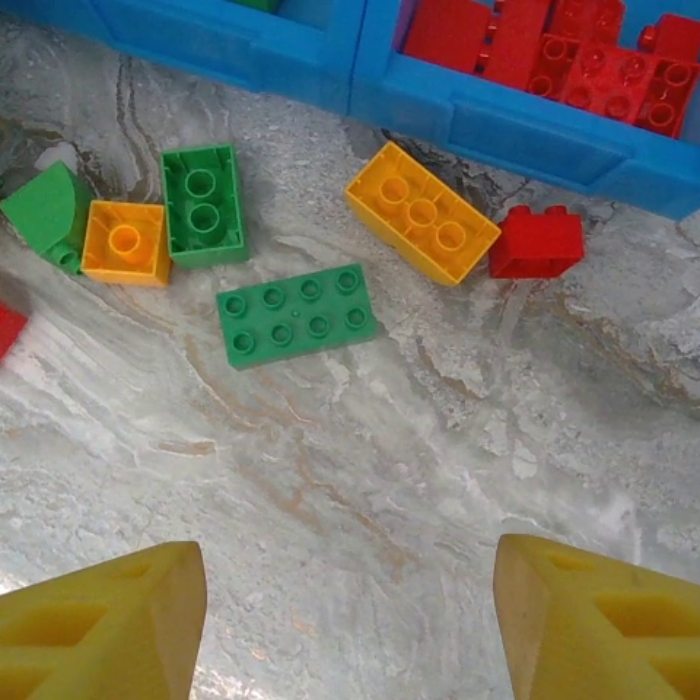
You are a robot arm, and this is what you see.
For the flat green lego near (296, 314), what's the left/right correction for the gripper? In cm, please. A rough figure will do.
left 2 cm

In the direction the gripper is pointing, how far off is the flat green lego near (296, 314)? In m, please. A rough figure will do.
0.15 m

